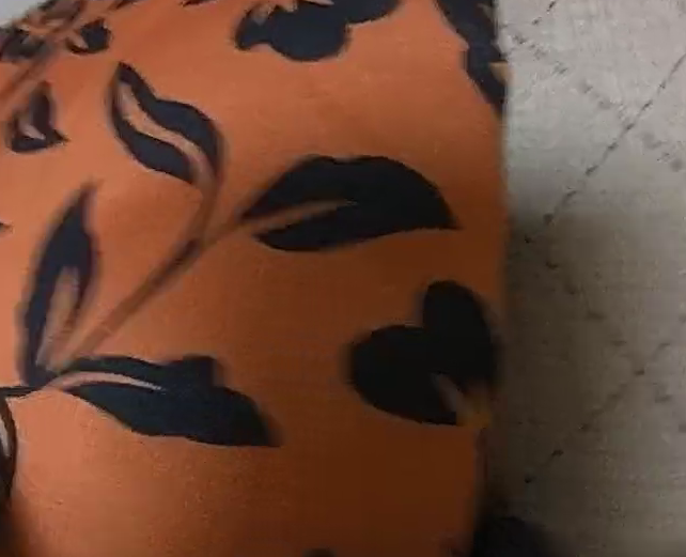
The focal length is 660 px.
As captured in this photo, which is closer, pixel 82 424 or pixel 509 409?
pixel 82 424

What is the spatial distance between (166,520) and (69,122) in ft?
0.292

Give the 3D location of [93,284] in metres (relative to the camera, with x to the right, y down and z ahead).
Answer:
(-0.045, 0.001, 0.112)

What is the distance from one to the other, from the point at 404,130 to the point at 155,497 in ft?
0.234

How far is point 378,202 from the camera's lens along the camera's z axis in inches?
4.09

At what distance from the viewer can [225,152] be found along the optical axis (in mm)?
113

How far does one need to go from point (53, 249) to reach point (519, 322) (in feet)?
0.310

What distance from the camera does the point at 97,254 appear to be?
115 millimetres

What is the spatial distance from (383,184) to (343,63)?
2.6 centimetres

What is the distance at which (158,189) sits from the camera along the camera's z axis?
115 mm

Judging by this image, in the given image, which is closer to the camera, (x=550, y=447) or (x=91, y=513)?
(x=91, y=513)

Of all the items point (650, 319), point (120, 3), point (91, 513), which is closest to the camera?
point (91, 513)

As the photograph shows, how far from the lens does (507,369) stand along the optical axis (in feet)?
0.419

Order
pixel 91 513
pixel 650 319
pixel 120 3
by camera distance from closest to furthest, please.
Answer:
pixel 91 513, pixel 650 319, pixel 120 3

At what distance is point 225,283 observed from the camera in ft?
0.338

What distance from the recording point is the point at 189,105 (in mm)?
119

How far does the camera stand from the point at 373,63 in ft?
0.372

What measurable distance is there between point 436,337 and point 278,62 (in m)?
0.058

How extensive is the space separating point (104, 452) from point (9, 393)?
30 mm

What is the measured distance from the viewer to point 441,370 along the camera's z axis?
0.096m

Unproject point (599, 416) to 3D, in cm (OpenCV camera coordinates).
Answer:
(5.0, 2.5, 11.5)

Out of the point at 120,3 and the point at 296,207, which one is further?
the point at 120,3

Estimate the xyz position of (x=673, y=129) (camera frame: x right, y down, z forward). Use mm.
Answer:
(73, -31, 126)
